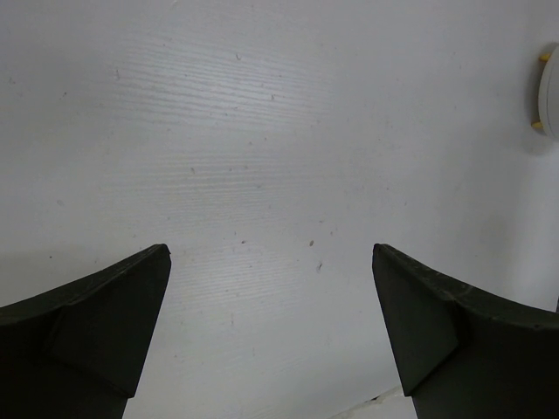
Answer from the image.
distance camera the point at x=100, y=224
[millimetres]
Approx. 234 millimetres.
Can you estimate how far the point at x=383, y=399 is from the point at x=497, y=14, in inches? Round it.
Approx. 19 inches.
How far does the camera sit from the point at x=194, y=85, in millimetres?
Approx. 250 millimetres.
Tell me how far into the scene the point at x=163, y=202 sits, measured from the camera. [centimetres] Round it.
Approx. 25 centimetres.
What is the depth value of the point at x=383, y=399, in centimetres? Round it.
Approx. 42 centimetres.
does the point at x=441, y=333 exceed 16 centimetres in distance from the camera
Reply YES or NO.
NO.
